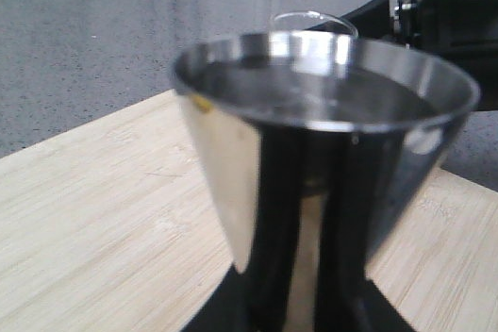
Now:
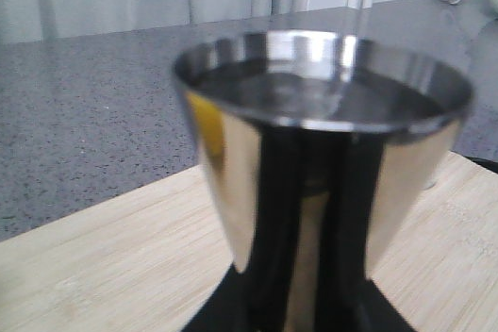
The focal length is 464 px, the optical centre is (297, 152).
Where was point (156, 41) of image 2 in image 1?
[39, 4]
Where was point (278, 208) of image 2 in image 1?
on the gripper
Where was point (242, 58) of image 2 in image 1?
moved
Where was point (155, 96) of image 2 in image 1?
[27, 67]
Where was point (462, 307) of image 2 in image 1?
hidden
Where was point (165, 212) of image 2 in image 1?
[4, 192]
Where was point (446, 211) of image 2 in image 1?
hidden
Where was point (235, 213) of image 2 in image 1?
moved
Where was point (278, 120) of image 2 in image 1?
moved
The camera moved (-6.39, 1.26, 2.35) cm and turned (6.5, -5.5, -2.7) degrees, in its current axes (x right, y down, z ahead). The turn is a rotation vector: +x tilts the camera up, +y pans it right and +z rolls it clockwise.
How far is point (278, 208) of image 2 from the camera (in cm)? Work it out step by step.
In image 1: it moves with the camera, so can't triangulate
Depth ≈ 6.7 cm
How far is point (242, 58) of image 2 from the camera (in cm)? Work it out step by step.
In image 1: it moved, so can't triangulate
Depth ≈ 11.1 cm
